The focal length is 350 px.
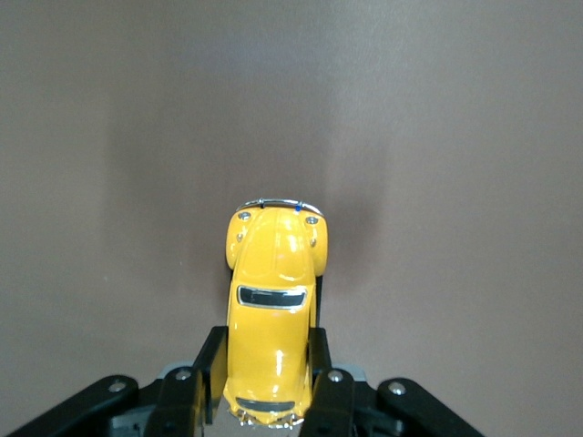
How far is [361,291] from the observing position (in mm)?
179

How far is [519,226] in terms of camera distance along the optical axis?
17.5 cm

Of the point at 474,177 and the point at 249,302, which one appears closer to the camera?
the point at 249,302

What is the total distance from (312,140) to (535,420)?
7.34 inches

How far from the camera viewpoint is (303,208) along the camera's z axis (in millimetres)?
168

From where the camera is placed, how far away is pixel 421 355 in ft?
0.596

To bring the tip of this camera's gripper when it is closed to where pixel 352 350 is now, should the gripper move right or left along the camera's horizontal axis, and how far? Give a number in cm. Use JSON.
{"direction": "right", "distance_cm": 4.1}

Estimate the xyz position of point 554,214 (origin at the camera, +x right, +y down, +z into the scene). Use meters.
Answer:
(0.130, -0.003, 0.175)

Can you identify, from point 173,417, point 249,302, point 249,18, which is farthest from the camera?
point 249,18

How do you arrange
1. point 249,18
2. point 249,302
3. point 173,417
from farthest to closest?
1. point 249,18
2. point 249,302
3. point 173,417

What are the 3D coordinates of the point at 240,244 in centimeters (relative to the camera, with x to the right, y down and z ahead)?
(-2.4, 1.1, 15.7)

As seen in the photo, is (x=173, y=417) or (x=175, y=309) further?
(x=175, y=309)

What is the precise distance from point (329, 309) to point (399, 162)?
8.2 centimetres

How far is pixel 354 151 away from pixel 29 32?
0.550 ft

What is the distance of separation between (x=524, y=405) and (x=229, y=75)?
0.744 feet

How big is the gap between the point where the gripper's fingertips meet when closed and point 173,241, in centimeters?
7.1

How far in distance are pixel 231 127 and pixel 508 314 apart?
0.555ft

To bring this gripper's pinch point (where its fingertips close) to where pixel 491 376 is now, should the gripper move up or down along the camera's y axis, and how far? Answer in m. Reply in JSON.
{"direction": "down", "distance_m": 0.022}

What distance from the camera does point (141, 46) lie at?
169 mm

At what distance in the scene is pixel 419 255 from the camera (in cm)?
17.7

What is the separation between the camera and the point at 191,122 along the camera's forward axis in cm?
17.2

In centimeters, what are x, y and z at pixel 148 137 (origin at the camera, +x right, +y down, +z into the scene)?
(-7.1, -4.1, 17.3)

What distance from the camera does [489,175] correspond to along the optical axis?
0.568 ft

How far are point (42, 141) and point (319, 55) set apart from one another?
143 millimetres

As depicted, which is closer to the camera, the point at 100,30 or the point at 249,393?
the point at 249,393

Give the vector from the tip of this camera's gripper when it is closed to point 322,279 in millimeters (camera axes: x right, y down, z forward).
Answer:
(26, -29, 15)

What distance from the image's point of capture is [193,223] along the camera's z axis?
177 millimetres
